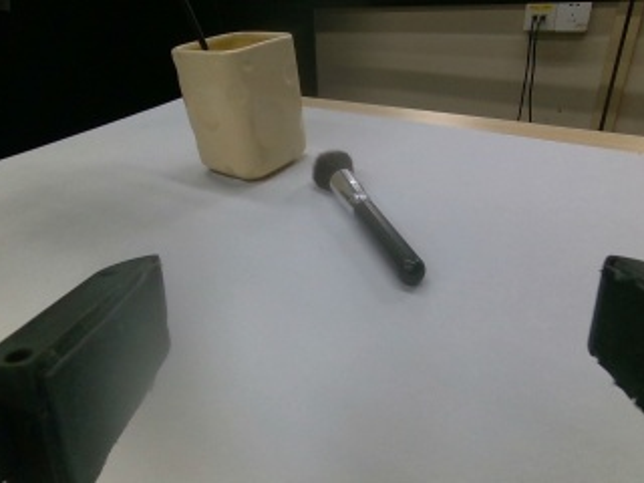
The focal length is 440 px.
**Question:** Fingers open to 0.2 metres. Is the cup at <238, 101> too wide for them? Yes or no?
**Answer:** No.

**Question:** Imagine someone sliding the black makeup brush at <369, 216> over to the cup at <238, 101>. Right or left, in the image?
**Answer:** Left.

**Question:** In the image, to move the cup at <238, 101> to the black makeup brush at <369, 216>, is the direction down or up?
**Answer:** Down.

